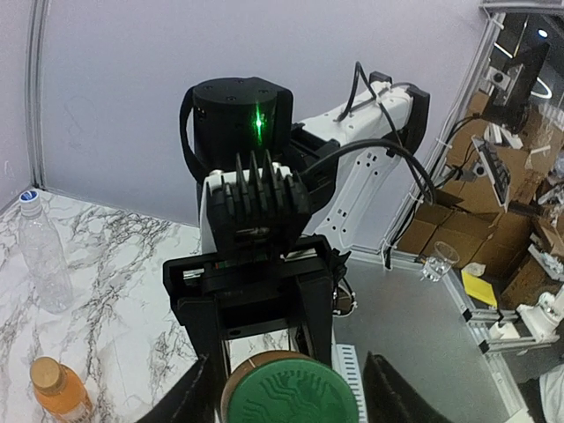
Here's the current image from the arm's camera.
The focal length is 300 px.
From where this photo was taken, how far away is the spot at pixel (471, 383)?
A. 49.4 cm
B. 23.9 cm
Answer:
A
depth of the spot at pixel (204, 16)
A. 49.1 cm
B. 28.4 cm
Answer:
A
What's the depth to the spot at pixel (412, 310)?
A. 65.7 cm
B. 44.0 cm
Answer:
A
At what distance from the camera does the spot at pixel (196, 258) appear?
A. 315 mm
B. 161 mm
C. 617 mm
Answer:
B
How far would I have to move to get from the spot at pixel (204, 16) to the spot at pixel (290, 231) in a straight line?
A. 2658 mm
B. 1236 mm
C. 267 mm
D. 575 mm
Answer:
D
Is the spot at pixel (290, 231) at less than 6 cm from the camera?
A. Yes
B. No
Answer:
B
